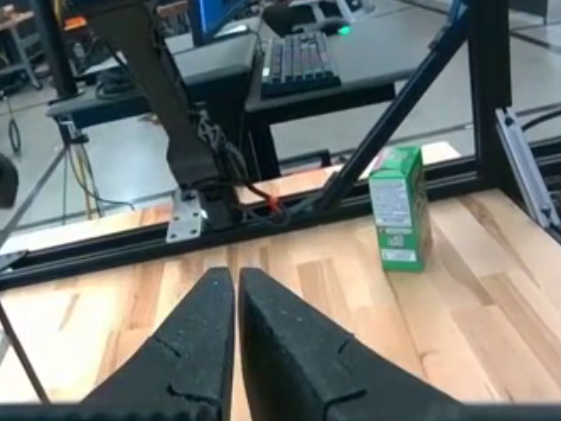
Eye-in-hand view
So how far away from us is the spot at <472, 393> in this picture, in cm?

roughly 47.8 centimeters

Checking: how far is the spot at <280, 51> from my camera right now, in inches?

roughly 53.2 inches

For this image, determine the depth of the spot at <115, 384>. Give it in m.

roughly 0.061 meters

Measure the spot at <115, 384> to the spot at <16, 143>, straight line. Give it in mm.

roughly 4965 millimeters

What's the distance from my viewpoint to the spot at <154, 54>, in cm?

roughly 56.1 centimeters

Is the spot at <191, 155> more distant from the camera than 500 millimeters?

yes

